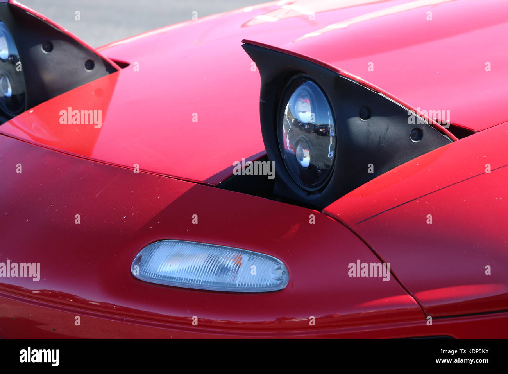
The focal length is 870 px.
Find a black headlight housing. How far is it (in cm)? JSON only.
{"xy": [352, 129], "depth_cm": 133.3}
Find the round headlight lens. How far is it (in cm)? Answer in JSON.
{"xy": [306, 134], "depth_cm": 138.9}
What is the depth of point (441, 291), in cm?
121.8
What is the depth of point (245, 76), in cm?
178.6
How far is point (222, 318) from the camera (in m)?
1.256
